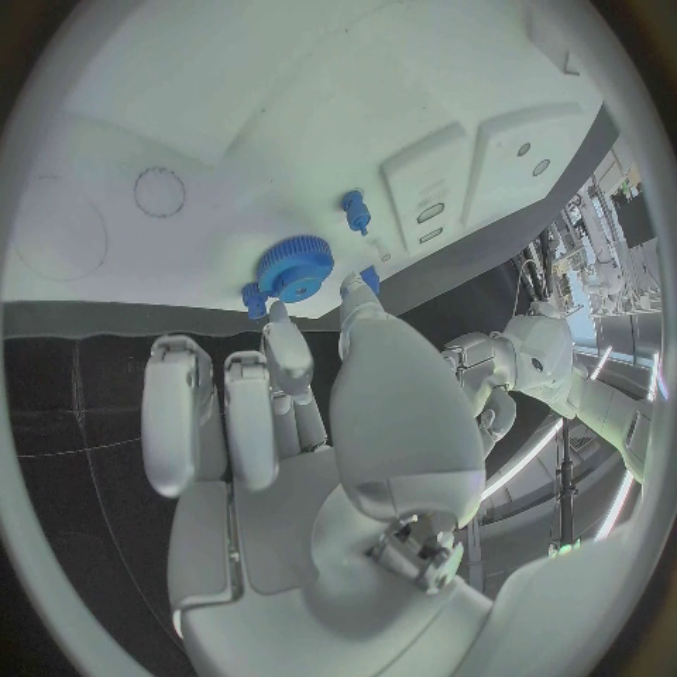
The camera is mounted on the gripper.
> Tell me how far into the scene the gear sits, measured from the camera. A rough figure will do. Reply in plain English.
Estimated at 13 centimeters.
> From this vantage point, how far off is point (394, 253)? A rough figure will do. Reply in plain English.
Close to 19 centimeters.
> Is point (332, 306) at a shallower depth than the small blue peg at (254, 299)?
no
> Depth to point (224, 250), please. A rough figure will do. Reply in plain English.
It's roughly 10 centimeters from the lens.
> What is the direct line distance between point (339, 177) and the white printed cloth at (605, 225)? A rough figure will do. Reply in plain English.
I can't see the white printed cloth here.
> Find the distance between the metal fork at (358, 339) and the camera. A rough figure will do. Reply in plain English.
I don't see a metal fork.
